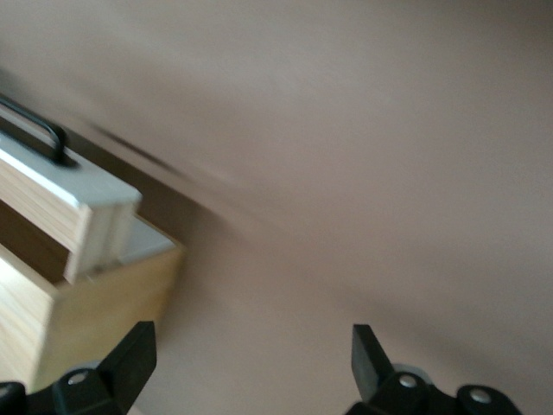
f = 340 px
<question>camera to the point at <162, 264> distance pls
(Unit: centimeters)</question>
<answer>47.4 cm.</answer>
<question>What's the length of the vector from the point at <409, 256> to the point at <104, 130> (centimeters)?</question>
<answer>49.1 cm.</answer>
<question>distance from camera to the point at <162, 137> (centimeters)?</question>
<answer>49.2 cm.</answer>
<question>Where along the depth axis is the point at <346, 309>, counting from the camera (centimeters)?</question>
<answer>42.5 cm.</answer>
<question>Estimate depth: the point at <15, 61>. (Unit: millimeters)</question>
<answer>588 mm.</answer>
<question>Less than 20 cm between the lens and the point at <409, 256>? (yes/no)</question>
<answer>No.</answer>
